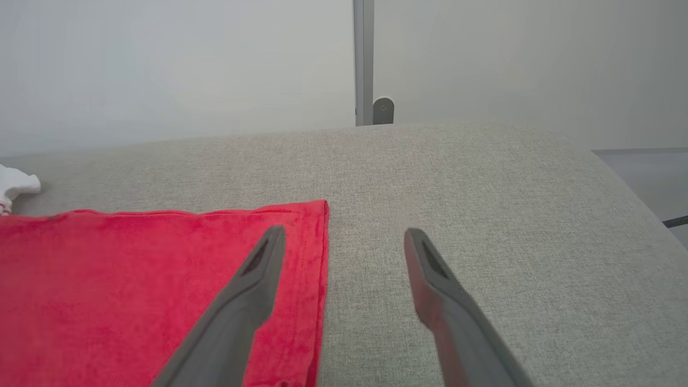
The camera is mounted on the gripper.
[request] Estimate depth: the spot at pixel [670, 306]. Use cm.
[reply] approx. 19.7 centimetres
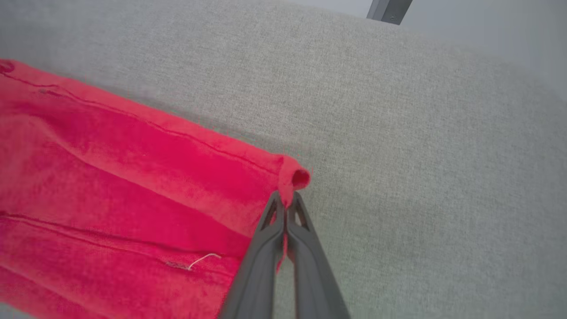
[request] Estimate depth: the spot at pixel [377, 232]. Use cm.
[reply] approx. 17.6 centimetres
